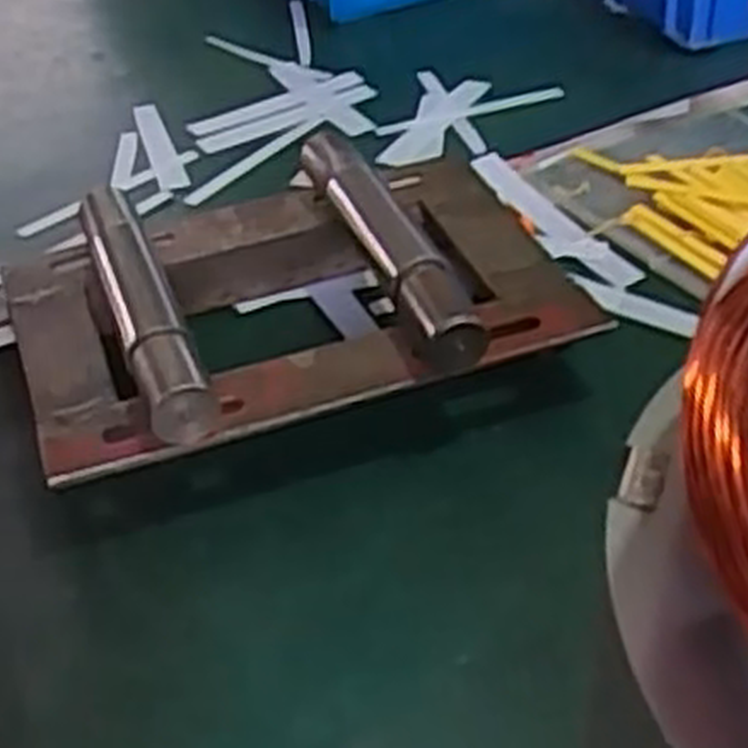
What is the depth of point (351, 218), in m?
0.42
